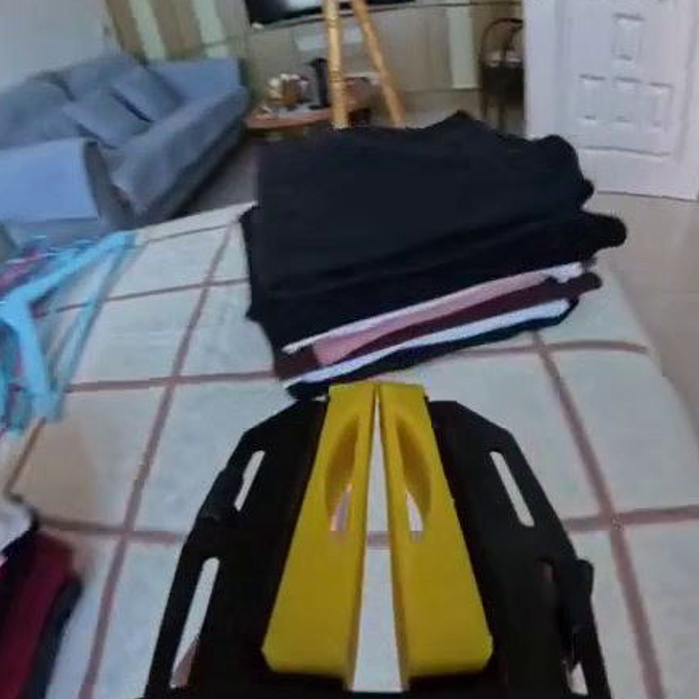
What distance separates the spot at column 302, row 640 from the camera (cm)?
6.0 centimetres.

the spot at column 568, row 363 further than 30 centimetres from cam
Yes.

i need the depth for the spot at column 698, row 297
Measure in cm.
126.3 centimetres.

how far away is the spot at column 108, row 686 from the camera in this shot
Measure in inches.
9.3 inches.

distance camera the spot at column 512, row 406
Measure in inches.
14.2 inches.

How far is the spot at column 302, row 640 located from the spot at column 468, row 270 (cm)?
38.3 centimetres.

